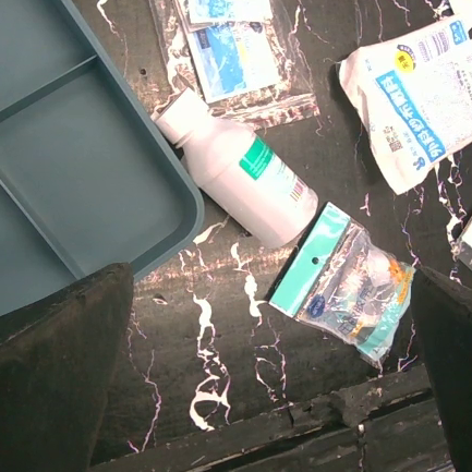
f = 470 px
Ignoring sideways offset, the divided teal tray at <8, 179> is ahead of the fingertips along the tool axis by nine centimetres.
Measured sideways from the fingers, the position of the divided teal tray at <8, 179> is fourteen centimetres left.
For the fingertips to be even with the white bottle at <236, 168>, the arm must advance ten centimetres.
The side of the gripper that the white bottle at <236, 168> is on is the left.
